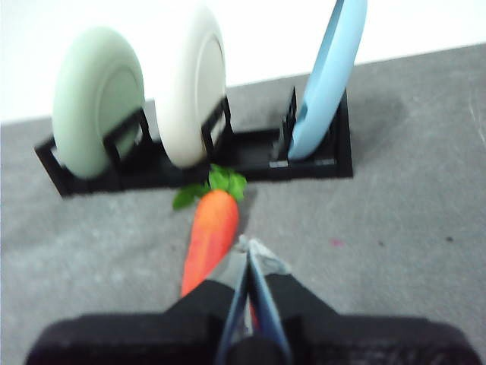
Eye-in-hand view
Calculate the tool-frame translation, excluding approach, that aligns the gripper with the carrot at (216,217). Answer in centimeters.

The gripper should go 2.9 cm left and 7.3 cm down.

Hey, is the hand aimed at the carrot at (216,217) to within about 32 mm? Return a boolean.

false

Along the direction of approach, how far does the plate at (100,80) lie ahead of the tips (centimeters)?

30.1 cm forward.

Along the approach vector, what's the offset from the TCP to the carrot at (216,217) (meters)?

Approx. 0.167 m.

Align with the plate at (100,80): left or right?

My answer: left.

